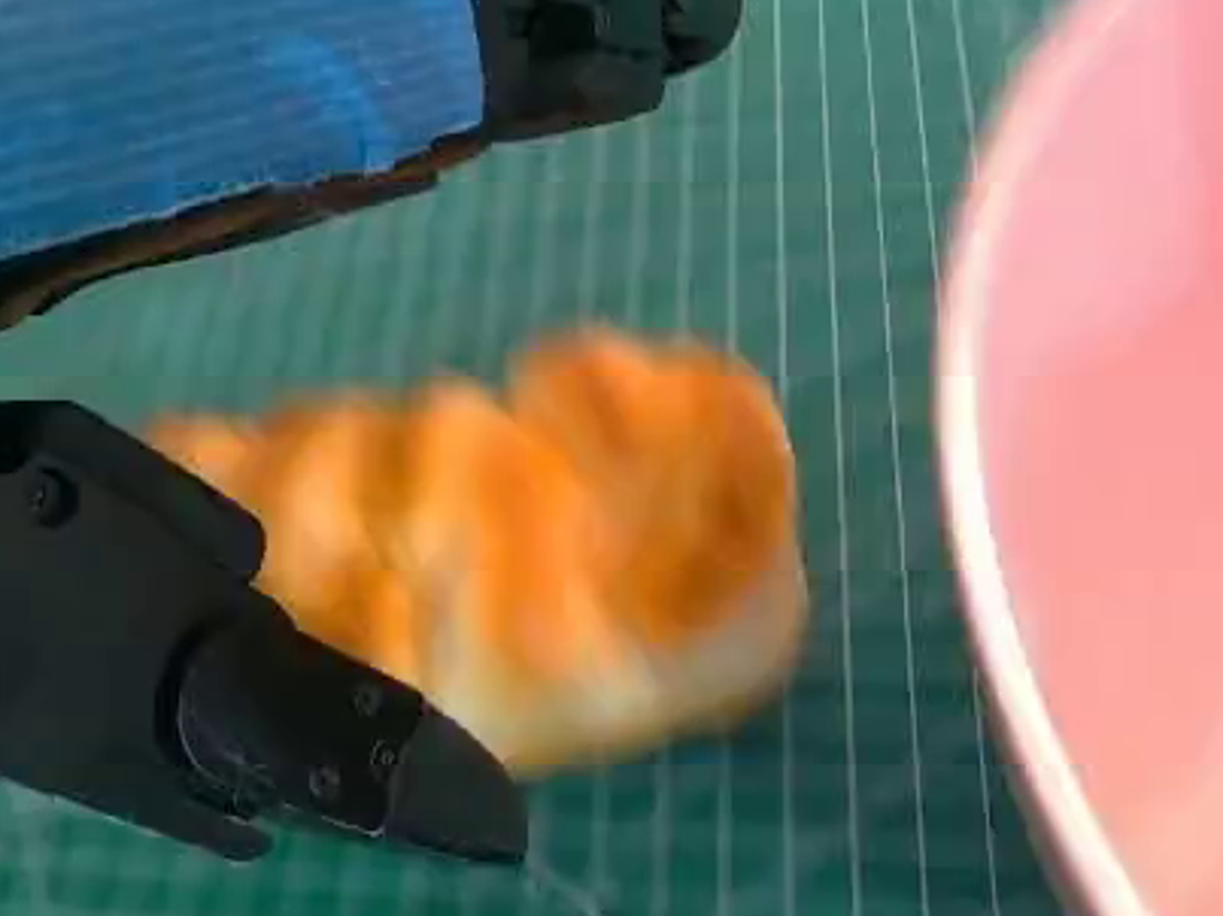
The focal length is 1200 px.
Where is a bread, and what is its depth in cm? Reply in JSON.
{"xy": [565, 550], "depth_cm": 16.5}
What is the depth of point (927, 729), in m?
0.188
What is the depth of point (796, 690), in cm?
19.6
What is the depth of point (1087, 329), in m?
0.149
